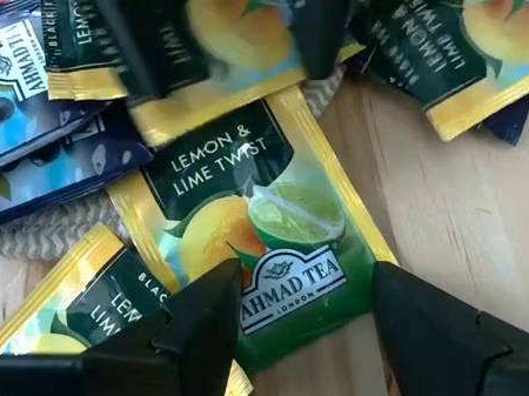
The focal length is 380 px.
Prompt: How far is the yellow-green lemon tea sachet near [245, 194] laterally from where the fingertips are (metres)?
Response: Left by 0.021 metres.

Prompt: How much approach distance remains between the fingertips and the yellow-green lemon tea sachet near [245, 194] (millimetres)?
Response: Roughly 12 millimetres.

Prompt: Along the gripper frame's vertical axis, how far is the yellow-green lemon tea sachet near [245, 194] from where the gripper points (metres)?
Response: Up by 0.022 metres.

